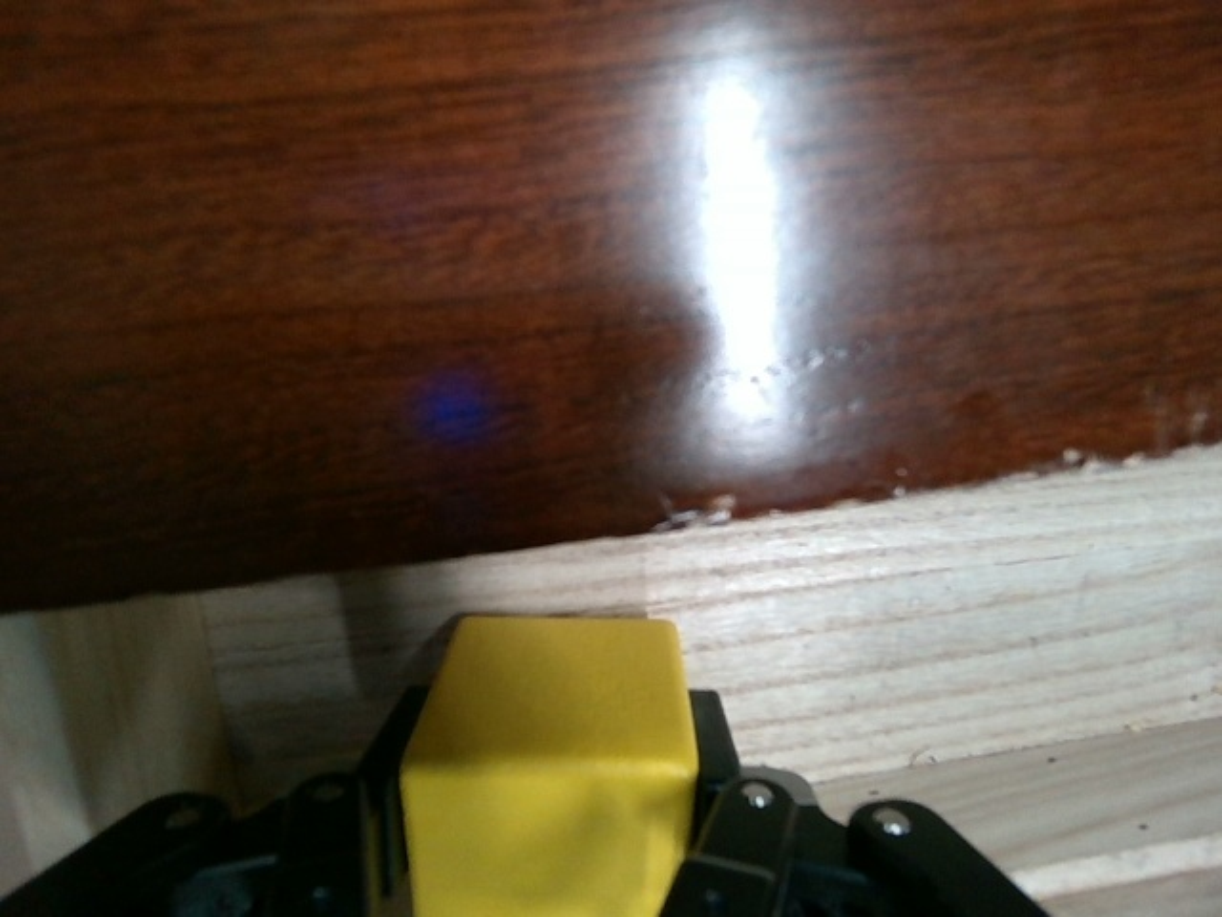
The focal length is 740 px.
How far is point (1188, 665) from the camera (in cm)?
20.3
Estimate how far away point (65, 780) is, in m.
0.12
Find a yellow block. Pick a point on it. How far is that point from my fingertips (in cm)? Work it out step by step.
Where the fingertips would meet: at (567, 730), depth: about 16.4 cm
Yellow block: at (548, 772), depth: about 11.7 cm
Ahead = object depth - fingertip depth = 11.7 - 16.4 = -4.7 cm
Right of the fingertips: about 0.0 cm
Down from the fingertips: about -1.0 cm
Distance = sqrt(ahead^2 + right^2 + down^2) = sqrt((-4.7)^2 + 0.0^2 + (-1.0)^2) = 4.8 cm
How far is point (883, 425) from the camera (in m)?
0.08
